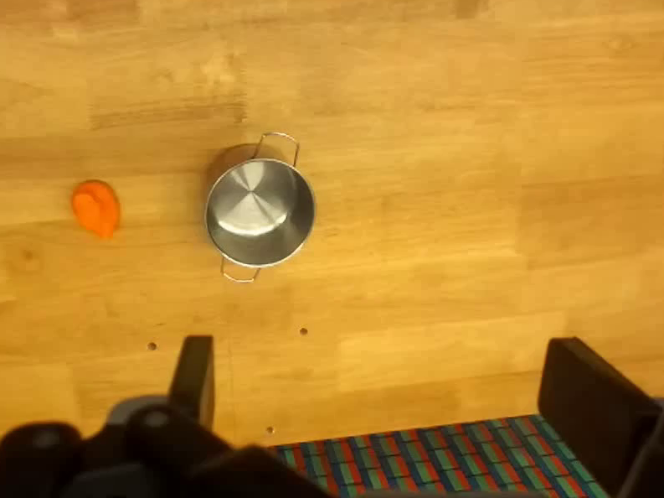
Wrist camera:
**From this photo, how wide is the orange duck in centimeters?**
4

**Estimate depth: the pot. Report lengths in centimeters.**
58

